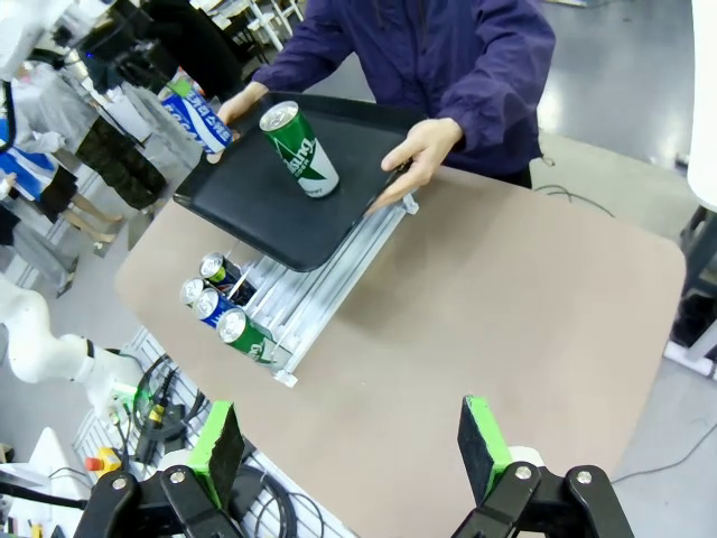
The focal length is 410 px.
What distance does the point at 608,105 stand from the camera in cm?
175.6

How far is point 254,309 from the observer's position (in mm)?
729

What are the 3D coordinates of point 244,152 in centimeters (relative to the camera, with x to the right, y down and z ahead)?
(-21.2, -23.3, 71.2)

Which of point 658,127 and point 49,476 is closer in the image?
point 49,476

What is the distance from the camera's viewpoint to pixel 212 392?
0.688 meters

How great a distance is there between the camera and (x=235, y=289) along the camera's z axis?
0.693 meters

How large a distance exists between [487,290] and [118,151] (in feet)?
8.752

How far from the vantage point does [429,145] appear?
49.2 centimetres

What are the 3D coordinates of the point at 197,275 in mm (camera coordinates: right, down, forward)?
(-360, -8, 861)

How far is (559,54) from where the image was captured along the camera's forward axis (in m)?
2.073

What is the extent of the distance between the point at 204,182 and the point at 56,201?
2.655 m

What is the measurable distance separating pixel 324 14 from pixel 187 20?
5.328 feet

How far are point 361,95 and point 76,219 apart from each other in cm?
242.0

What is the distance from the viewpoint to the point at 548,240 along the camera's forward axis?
586 millimetres

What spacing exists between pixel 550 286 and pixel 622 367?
0.524ft

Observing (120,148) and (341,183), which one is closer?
(341,183)

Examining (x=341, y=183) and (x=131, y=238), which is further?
(x=131, y=238)

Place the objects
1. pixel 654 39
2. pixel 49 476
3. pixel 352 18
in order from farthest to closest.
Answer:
pixel 654 39 → pixel 49 476 → pixel 352 18

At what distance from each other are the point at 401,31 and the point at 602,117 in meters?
1.660

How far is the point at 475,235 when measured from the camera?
0.641 m

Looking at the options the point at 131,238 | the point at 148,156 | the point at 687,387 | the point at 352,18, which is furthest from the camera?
the point at 148,156

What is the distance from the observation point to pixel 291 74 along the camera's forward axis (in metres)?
0.748

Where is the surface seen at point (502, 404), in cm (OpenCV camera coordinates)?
(19.0, 16.6, 50.2)
